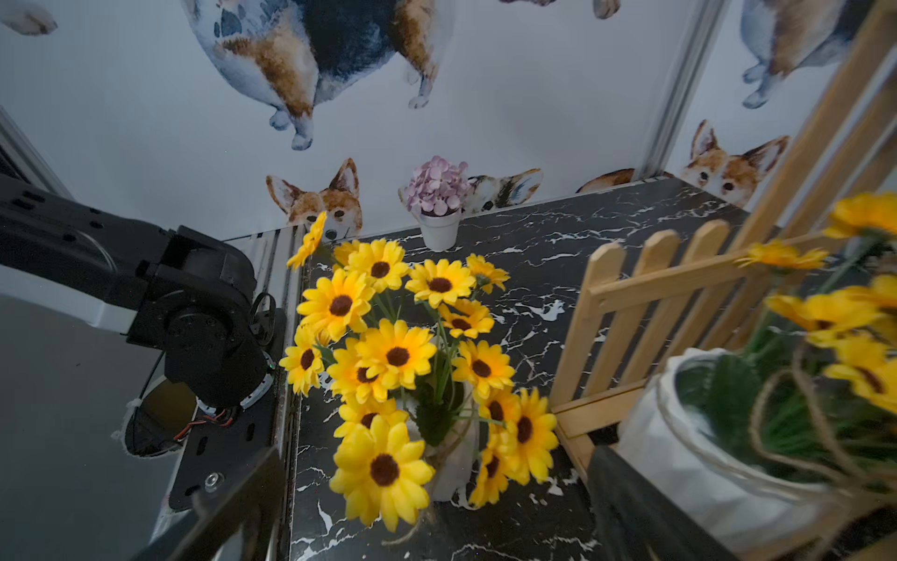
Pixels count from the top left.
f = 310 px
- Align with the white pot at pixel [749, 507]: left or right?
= right
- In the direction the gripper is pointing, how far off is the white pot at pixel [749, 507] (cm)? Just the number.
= 3.3
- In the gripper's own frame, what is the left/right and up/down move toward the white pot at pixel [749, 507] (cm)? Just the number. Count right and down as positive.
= 15.8, 7.7
